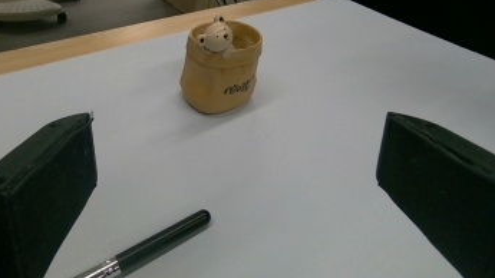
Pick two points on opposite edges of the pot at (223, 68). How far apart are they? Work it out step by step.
Actual size ≈ 7.4 cm
Opposite edges: (186, 60), (255, 73)
Size in pixels = √((255 - 186)² + (73 - 60)²) = 70 px
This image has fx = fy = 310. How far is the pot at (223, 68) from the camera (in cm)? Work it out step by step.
Depth = focal length × actual size / size in pixels = 310 × 7.4 / 70 = 32.8 cm
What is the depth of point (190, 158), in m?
0.291
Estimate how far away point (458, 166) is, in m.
0.066
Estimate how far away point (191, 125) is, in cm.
32.6
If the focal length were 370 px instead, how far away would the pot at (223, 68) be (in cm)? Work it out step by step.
Depth = focal length × actual size / size in pixels = 370 × 7.4 / 70 = 39.1 cm
